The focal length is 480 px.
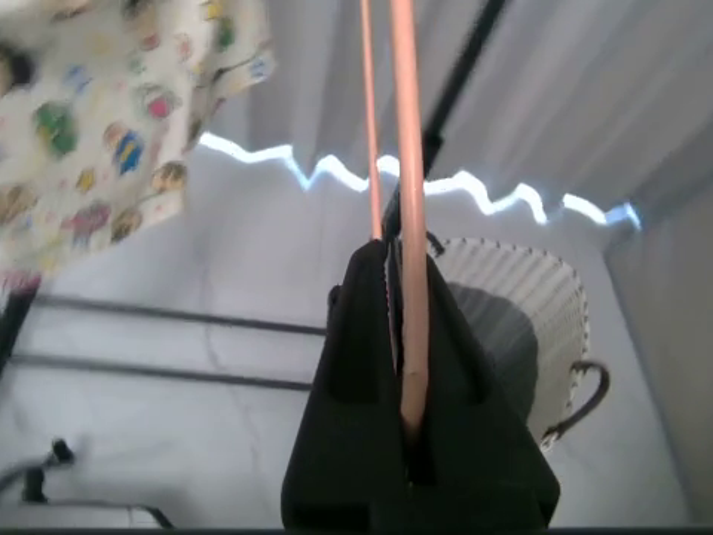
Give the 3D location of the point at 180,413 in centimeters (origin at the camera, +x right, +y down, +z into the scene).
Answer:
(-37.3, 30.9, 99.7)

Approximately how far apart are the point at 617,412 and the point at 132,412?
3.886ft

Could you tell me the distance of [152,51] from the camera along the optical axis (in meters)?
0.473

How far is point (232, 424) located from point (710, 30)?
1.385 meters

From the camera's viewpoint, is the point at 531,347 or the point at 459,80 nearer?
the point at 459,80

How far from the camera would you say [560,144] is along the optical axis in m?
1.407

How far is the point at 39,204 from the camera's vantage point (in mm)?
461

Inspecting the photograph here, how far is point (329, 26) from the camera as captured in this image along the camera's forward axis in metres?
1.060

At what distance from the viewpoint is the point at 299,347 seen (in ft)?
3.729

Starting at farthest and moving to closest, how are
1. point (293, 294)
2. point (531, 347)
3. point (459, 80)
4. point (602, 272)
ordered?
1. point (602, 272)
2. point (293, 294)
3. point (531, 347)
4. point (459, 80)

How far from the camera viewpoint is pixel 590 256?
150.1 centimetres

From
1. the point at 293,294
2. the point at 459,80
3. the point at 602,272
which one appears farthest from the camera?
the point at 602,272

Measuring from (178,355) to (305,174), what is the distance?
2.071 ft

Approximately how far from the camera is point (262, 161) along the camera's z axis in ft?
4.521

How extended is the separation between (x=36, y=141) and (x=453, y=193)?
4.043ft

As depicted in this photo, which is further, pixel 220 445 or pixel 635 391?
pixel 635 391

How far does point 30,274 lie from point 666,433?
4.764 ft

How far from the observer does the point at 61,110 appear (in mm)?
433

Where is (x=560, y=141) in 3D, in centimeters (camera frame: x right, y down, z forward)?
(59.8, -36.9, 140.1)

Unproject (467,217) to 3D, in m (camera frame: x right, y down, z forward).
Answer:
(0.337, -0.154, 1.466)

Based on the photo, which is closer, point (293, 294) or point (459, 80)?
point (459, 80)

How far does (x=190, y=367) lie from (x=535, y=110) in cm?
110.1

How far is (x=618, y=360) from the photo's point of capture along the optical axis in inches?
52.65
